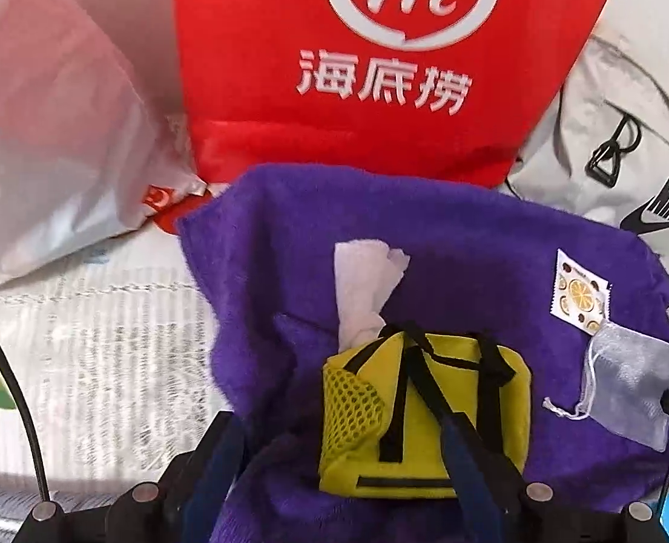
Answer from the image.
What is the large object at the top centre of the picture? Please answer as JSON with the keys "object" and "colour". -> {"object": "bag", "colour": "red"}
the red paper bag at column 397, row 25 further than 8 centimetres from cam -> yes
how far between the point at column 220, row 332 and the yellow pouch at column 421, row 418
Measure in cm. Roughly is fine. Digits only. -> 9
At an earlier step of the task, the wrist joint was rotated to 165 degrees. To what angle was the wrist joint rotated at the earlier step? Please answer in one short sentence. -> The wrist joint was rotated to 165 degrees.
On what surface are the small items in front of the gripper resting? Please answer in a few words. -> A purple towel.
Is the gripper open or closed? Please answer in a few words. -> The gripper is open.
The white tissue at column 367, row 291 or the point at column 508, row 218, farther from camera? -> point at column 508, row 218
